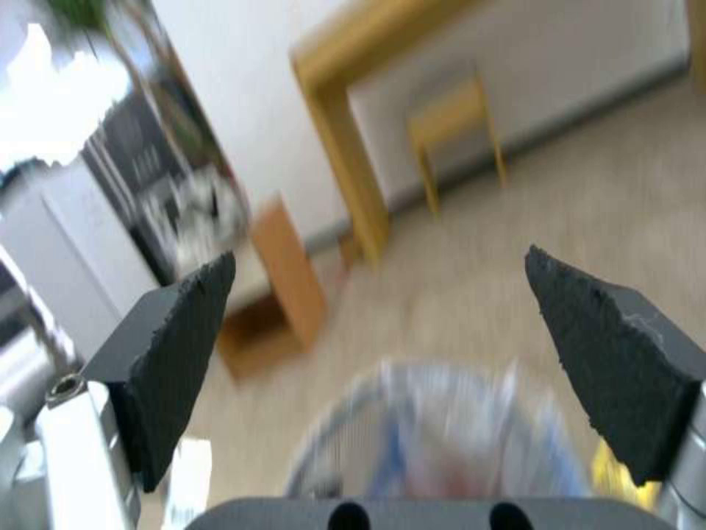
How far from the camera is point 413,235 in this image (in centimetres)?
192.6

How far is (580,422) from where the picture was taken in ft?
2.40

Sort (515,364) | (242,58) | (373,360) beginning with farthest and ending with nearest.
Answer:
(242,58) → (373,360) → (515,364)

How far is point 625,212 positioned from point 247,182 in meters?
1.89

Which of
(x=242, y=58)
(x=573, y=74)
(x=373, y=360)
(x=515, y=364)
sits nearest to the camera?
(x=515, y=364)

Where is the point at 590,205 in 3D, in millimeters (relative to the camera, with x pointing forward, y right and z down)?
(1257, 830, -158)

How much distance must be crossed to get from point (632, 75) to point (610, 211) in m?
0.66

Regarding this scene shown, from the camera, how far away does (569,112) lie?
1.63 meters

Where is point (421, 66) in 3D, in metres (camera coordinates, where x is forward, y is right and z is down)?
(1.751, 0.324, -0.729)

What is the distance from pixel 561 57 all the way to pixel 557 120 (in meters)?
0.20

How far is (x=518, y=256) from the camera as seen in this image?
1.28 metres

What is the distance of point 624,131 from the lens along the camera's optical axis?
1503 millimetres

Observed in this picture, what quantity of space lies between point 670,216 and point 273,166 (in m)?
1.80

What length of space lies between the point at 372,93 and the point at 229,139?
2.980 feet

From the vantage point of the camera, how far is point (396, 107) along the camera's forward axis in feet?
6.07

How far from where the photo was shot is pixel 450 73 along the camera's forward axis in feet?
5.67

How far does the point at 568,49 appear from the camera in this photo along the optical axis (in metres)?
1.56

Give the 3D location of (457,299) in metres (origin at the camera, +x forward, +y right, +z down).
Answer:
(1.294, 0.369, 0.092)

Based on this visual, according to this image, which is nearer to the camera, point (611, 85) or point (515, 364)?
point (515, 364)

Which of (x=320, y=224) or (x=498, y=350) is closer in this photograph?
(x=498, y=350)

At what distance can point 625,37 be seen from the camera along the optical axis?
148.2 cm

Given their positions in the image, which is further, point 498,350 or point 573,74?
point 573,74

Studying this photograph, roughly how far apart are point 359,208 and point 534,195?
0.74m
